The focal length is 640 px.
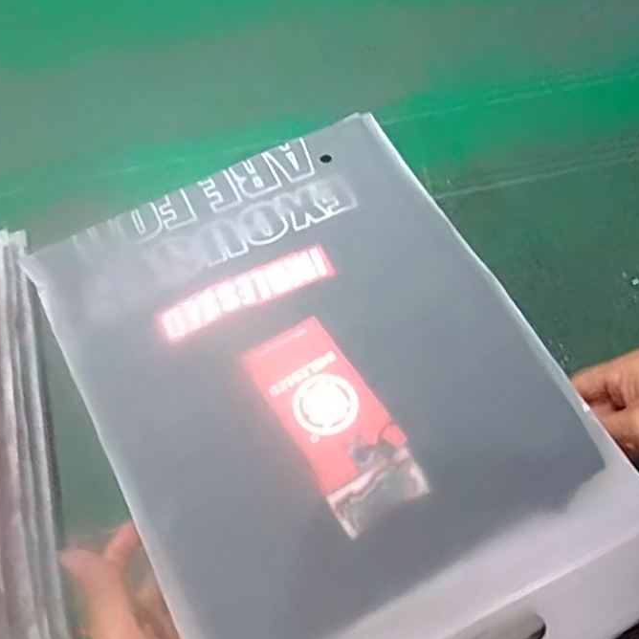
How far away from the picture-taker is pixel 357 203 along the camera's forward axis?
403mm

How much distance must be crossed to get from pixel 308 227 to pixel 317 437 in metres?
0.136

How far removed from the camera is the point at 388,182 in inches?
16.03

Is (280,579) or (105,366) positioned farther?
(105,366)

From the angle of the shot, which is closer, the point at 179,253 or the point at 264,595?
the point at 264,595

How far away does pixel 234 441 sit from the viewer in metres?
0.334

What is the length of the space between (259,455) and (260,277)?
4.19 inches

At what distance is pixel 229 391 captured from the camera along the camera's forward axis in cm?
34.5

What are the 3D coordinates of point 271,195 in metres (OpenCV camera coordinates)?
(-0.029, -0.076, 0.414)

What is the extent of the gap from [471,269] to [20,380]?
31.9 cm

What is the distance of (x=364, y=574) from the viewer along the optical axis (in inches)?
12.07

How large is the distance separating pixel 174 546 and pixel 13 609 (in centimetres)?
13.4

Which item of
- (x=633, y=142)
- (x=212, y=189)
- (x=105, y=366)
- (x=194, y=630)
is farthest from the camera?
(x=633, y=142)

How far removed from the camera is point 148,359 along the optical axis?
36.4cm

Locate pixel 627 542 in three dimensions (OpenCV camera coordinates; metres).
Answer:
(0.160, 0.116, 0.308)

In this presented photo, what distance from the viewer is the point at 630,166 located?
20.41 inches

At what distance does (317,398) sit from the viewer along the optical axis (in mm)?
336

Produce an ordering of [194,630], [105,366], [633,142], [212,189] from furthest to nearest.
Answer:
[633,142] → [212,189] → [105,366] → [194,630]

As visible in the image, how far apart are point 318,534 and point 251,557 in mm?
35

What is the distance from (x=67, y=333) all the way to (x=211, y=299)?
91 millimetres

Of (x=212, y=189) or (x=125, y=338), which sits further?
(x=212, y=189)

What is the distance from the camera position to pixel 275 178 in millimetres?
420

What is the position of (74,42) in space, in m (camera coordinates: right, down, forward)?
(-0.297, -0.336, 0.864)
